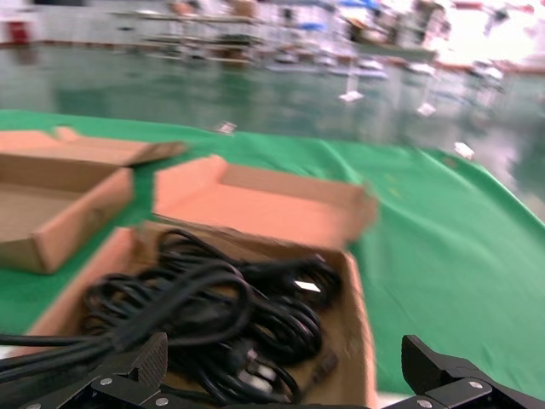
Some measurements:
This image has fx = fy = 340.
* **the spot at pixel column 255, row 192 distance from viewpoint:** 52.5 centimetres
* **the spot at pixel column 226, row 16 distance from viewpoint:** 468.7 centimetres
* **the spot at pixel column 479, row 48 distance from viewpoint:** 393.7 centimetres
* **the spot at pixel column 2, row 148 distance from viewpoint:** 53.5 centimetres
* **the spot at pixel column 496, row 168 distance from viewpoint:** 232.0 centimetres
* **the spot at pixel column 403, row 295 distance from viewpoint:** 35.3 centimetres
